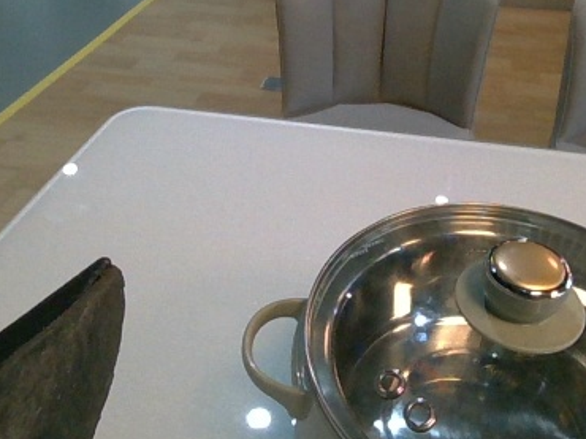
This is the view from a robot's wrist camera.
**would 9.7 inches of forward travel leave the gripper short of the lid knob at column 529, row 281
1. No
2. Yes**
1.

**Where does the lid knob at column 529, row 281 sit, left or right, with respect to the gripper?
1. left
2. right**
2.

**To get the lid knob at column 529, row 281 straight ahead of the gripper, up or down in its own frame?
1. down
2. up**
1.

